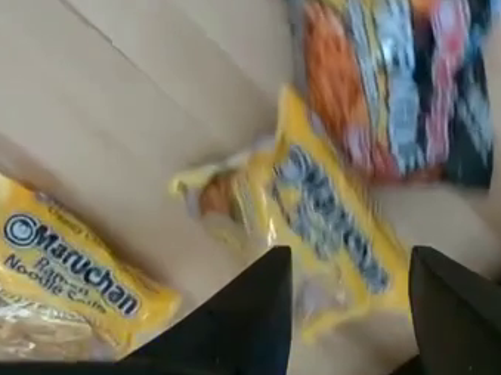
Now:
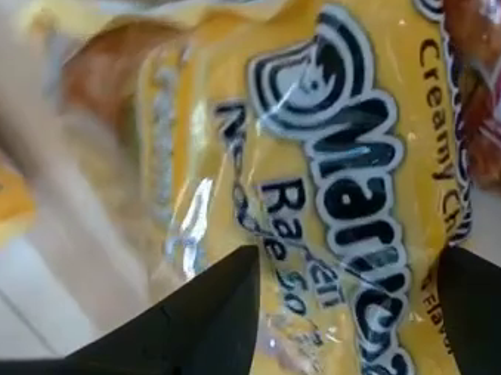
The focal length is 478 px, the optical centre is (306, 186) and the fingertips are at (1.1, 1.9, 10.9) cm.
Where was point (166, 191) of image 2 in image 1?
[257, 229]
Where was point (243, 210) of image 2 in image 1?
[288, 221]
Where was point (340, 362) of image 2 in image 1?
[352, 277]
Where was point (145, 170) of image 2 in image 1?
[246, 225]
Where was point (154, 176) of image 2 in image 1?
[250, 225]
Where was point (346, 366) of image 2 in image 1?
[354, 278]
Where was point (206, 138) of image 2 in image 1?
[265, 199]
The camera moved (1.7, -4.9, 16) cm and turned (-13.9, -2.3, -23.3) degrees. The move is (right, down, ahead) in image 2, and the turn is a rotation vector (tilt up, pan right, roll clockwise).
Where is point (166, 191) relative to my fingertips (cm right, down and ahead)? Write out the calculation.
Same point in image 1: (257, 229)
Lens distortion: small
Corrected for the turn = (257, 229) rotated by (13.9, 2.3, 23.3) degrees = (286, 96)
Parallax in x = 286 - 166 = 120 px
Pixels from centre = 286 - 306 = -20 px
Depth = (focal length · move right - pixels from centre · move ahead) / parallax = (478 · 1.7 - (-20) · 16) / 120 = (812.6 - (-320)) / 120 = 1132.6 / 120 = 9.4 cm
Right of the camera = (x - centre x) · depth / focal length = (166 - 306) · 9.4 / 478 = -2.8 cm
Down from the camera = (y - centre y) · depth / focal length = (191 - 186) · 9.4 / 478 = 0.1 cm
From the fingertips = (right, down, depth) - fingertips = (-2.8, 0.1, 9.4) - (1.1, 1.9, 10.9) = (-3.9, -1.8, -1.5) cm
Would the fingertips close on that exact spot? no
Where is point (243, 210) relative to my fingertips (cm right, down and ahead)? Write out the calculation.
Same point in image 1: (288, 221)
Lens distortion: small
Corrected for the turn = (288, 221) rotated by (13.9, 2.3, 23.3) degrees = (318, 101)
Parallax in y = 101 - 210 = -109 px
Pixels from centre = 101 - 186 = -85 px
Depth = (focal length · move down - pixels from centre · move ahead) / parallax = (478 · (-4.9) - (-85) · 16) / (-109) = (-2342.2 - (-1360)) / (-109) = -982.2 / (-109) = 9.0 cm
Right of the camera = (x - centre x) · depth / focal length = (243 - 306) · 9.0 / 478 = -1.2 cm
Down from the camera = (y - centre y) · depth / focal length = (210 - 186) · 9.0 / 478 = 0.5 cm
From the fingertips = (right, down, depth) - fingertips = (-1.2, 0.5, 9.0) - (1.1, 1.9, 10.9) = (-2.3, -1.4, -1.9) cm
Would the fingertips close on that exact spot? no
